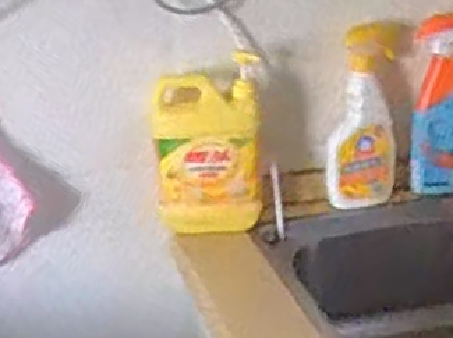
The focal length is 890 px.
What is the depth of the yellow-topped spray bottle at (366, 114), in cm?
129.7
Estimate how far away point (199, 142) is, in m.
1.20
